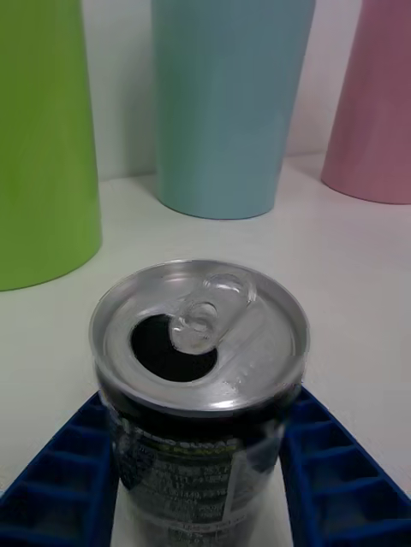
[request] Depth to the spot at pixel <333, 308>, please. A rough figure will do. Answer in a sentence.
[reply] I'd say 25 centimetres.
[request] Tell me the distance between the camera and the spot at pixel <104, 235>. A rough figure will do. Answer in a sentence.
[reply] The camera is 33 centimetres from the spot at pixel <104, 235>.
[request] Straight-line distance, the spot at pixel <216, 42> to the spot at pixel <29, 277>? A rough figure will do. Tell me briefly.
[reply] 24 centimetres or so.
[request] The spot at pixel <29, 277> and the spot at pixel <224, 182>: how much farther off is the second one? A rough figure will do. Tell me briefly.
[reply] Around 10 centimetres deeper.
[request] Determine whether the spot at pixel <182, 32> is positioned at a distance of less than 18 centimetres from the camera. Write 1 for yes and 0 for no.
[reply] 0
